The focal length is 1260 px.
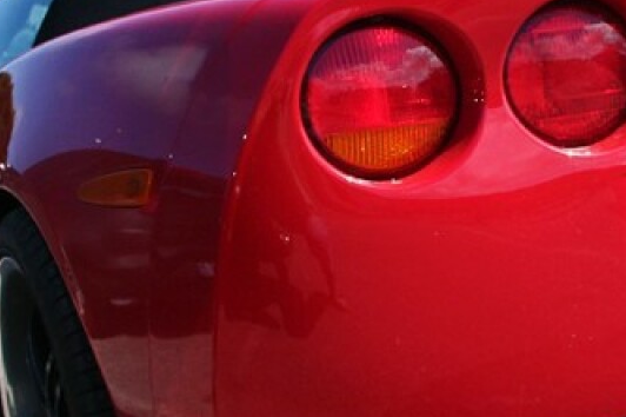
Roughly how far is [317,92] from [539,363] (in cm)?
47

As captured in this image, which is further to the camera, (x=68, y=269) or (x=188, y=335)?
(x=68, y=269)

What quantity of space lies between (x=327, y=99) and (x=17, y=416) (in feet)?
4.19

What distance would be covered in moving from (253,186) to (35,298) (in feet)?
2.38

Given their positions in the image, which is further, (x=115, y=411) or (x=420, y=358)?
(x=115, y=411)

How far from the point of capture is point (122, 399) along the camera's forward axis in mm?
1925

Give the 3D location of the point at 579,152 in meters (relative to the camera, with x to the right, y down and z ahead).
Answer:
(0.37, -0.08, 1.74)

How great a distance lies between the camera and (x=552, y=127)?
1.76 m

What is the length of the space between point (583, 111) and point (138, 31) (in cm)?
72

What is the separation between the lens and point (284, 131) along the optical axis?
1.64m

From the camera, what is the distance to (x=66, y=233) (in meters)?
2.05

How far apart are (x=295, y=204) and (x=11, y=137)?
0.97m

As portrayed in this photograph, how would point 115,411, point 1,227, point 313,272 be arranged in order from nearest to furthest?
point 313,272 < point 115,411 < point 1,227

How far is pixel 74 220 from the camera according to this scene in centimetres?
202

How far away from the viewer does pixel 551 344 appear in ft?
5.60

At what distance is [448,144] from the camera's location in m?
1.72

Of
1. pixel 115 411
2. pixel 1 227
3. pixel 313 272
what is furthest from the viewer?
pixel 1 227

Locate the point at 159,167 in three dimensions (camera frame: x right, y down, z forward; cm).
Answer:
(-21, -6, 179)

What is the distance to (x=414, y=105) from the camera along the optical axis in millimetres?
1704

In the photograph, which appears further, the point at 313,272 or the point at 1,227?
the point at 1,227

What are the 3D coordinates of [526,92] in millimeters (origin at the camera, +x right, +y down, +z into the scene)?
(298, -163, 1751)

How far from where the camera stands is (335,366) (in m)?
1.64

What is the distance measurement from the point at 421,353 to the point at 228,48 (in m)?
0.48
